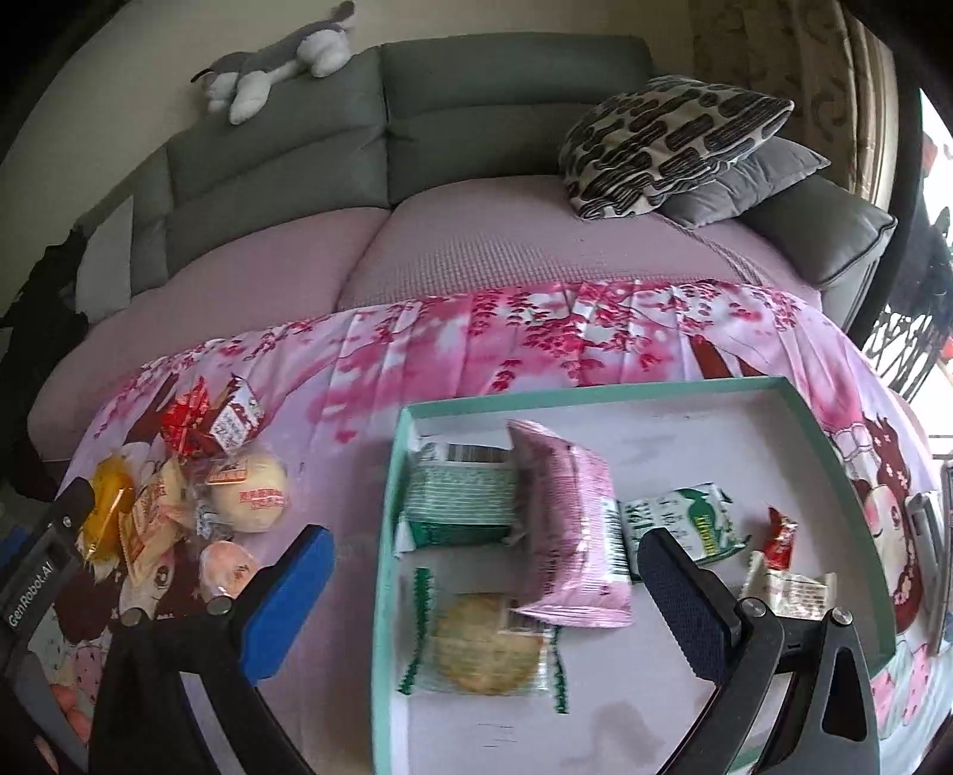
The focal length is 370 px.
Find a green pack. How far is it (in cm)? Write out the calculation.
Location: (458, 504)
Endpoints: (405, 495), (515, 499)
Size in the image = √((515 - 405)² + (499 - 495)²) = 110 px
Real size ≈ 5.7 cm
Distance from the camera = focal length × real size / size in the image = 370 × 5.7 / 110 = 19.2 cm
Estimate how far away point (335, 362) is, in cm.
31.5
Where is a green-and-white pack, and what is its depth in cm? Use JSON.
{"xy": [687, 525], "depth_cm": 16.0}
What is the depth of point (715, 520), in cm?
15.8
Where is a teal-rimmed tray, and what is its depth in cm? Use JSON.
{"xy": [595, 393], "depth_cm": 23.0}
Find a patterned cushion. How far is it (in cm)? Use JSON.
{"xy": [666, 139], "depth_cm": 36.6}
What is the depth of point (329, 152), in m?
0.70
